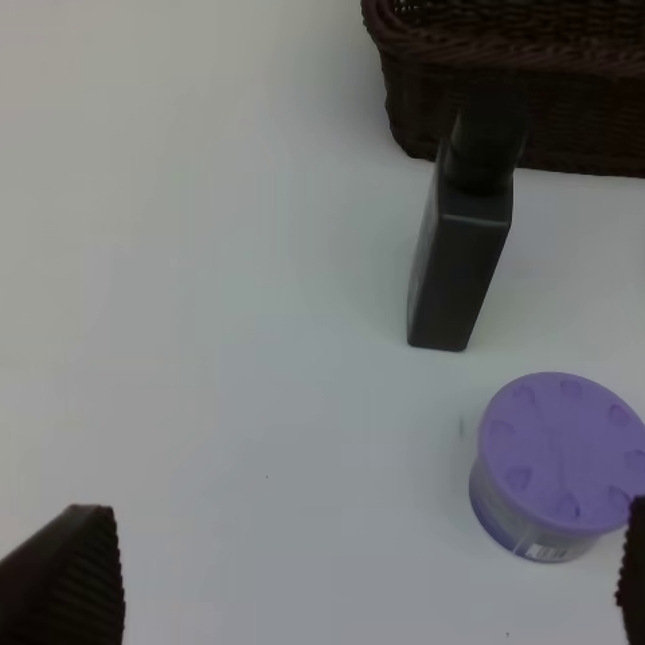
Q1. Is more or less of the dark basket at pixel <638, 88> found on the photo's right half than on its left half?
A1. more

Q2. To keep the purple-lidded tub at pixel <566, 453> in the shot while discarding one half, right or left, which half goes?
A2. left

